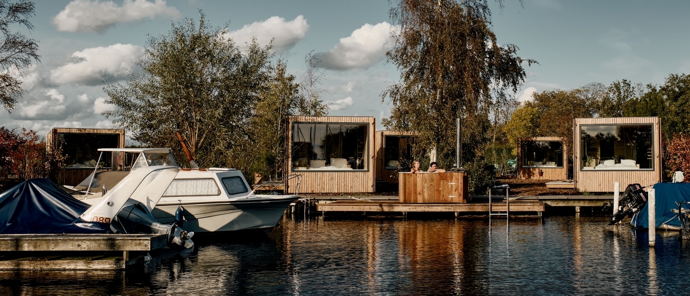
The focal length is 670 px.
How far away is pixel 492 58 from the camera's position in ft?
88.8

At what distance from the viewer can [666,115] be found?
5131 centimetres

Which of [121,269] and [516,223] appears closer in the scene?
[121,269]

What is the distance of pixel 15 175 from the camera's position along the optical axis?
27125 mm

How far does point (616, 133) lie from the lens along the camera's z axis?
24875 millimetres

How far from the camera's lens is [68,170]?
29.1 m

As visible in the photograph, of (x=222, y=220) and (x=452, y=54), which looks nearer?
(x=222, y=220)

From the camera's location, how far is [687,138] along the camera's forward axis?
84.0ft

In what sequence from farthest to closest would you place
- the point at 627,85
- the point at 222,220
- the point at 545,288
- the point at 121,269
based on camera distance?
the point at 627,85 → the point at 222,220 → the point at 121,269 → the point at 545,288

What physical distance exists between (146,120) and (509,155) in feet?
108

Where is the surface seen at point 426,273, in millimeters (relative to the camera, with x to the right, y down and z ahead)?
(1282, 1990, 10531)

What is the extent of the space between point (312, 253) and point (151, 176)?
455 cm

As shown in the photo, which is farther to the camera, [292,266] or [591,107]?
[591,107]

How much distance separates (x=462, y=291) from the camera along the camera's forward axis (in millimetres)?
9133

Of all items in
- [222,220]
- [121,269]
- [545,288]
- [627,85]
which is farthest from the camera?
[627,85]

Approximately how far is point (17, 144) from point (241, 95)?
8.06 metres

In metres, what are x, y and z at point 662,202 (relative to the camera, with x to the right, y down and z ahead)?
(7.96, 1.37, 16.70)

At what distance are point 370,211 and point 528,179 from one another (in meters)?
18.5

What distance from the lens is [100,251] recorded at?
39.0 feet

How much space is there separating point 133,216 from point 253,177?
1612cm

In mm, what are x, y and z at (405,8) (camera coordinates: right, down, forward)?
(2408, -5547, 26453)

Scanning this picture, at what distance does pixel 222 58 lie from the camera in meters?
25.4

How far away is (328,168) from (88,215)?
13.0m
